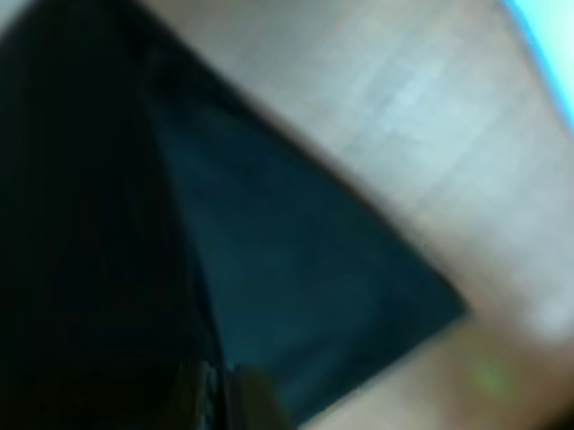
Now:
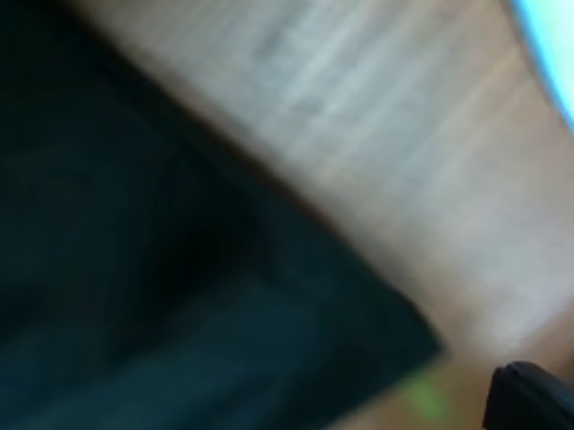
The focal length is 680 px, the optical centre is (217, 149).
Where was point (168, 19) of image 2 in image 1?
[310, 82]
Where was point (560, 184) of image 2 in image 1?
out of view
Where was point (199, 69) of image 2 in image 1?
[328, 113]
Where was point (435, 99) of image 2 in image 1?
[489, 135]
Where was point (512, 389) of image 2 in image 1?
on the gripper
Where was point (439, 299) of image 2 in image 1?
[496, 284]
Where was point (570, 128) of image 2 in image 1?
out of view
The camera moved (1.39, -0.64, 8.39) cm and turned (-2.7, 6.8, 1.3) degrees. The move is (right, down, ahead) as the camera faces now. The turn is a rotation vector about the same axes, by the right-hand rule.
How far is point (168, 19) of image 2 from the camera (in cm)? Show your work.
Same point in image 1: (310, 82)
Lens distortion: small
Without the rotation = (310, 82) rotated by (2.7, -6.8, -1.3) degrees = (227, 49)
Shift in x = 227 − 168 = 59 px
Pixels from centre = 227 − 217 = 10 px
Depth = (focal length × move right − pixels from centre × move ahead) ÷ shift = (680 × 1.39 − 10 × 8.39) ÷ 59 = (945.2 − 83.9) ÷ 59 = 861.3 ÷ 59 = 14.6 cm
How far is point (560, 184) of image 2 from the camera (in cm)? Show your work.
Same point in image 1: out of view, so can't triangulate
Depth by eye ≈ 19.7 cm
